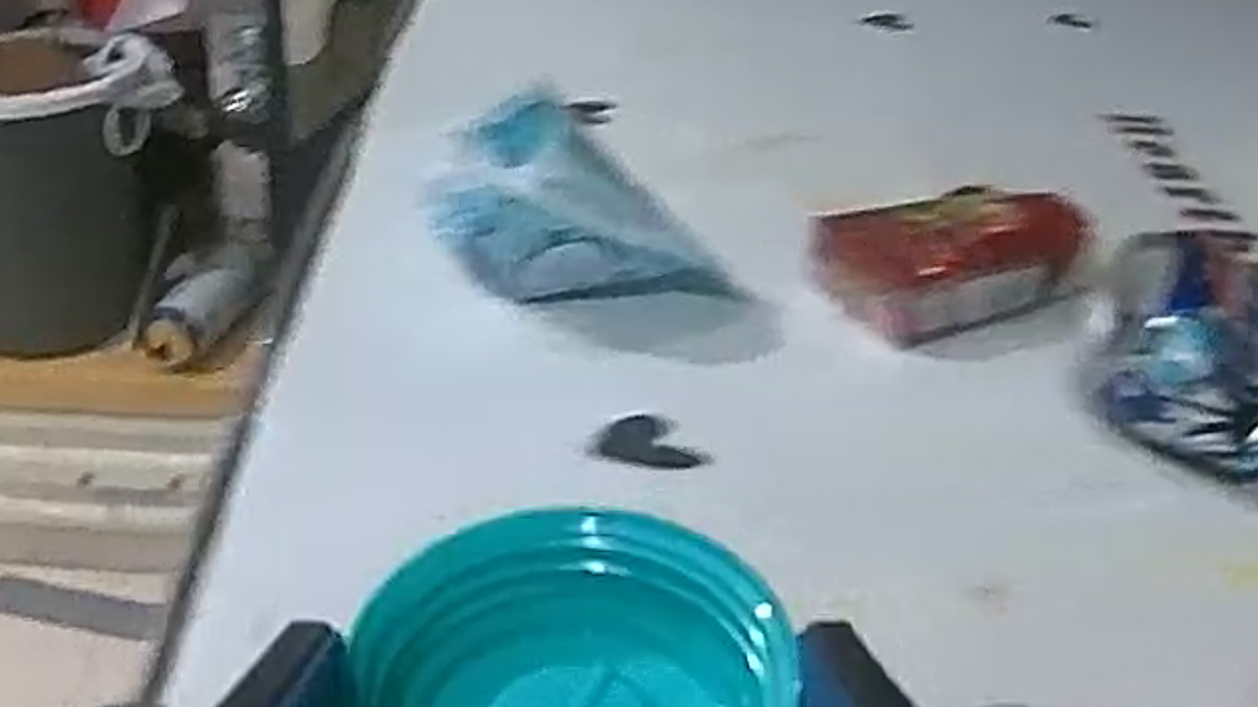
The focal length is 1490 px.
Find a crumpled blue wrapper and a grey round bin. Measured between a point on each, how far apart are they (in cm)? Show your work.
Crumpled blue wrapper: at (561, 227), depth ≈ 44.5 cm
Grey round bin: at (34, 207), depth ≈ 132.2 cm
Gap across the image ≈ 51.1 cm
Depth gap = 132.2 − 44.5 = 87.7 cm
Straight-line distance = √(gap across the image² + depth gap²) = √(51.1² + 87.7²) = 101.5 cm
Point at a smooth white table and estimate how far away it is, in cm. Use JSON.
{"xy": [1048, 28], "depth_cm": 78.2}
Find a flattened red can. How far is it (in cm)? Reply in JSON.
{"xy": [952, 261], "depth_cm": 46.6}
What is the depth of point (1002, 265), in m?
0.473
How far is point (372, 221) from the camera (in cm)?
53.0
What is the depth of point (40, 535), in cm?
145.3
